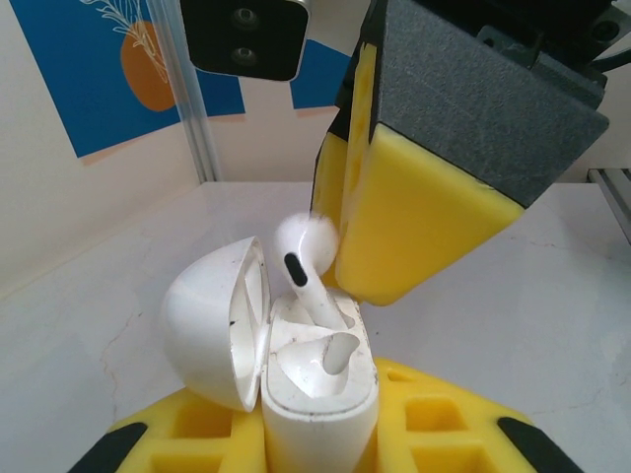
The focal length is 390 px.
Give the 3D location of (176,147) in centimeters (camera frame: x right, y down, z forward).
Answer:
(-29.1, -18.1, 80.4)

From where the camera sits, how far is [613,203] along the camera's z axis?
19.21 inches

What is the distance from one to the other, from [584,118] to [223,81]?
0.788 meters

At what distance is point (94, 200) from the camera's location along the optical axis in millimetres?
641

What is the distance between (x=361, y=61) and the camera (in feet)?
0.331

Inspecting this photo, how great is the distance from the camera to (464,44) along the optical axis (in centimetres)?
8.1

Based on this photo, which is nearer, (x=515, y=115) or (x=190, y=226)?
(x=515, y=115)

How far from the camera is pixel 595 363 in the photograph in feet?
0.914

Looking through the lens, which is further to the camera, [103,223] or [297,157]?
[297,157]

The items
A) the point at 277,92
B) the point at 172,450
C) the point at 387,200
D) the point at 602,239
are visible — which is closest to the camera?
the point at 172,450

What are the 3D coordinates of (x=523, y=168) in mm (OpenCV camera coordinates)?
(42, -13, 78)

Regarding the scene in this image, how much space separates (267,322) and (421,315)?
0.971ft

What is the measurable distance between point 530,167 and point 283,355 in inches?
2.43

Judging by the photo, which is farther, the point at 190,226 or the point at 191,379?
the point at 190,226

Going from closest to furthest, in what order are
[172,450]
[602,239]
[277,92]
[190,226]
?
[172,450], [602,239], [190,226], [277,92]

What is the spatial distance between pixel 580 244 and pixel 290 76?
0.406 m

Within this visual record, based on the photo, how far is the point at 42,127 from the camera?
56.3 centimetres

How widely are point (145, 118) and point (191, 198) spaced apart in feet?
0.562

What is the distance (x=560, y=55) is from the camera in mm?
98

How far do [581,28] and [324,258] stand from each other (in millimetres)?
85

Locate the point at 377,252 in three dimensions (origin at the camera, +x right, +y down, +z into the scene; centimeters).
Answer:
(1.3, 0.4, 8.5)

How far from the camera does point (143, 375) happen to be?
0.335 m

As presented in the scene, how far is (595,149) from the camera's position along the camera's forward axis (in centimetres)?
58.4
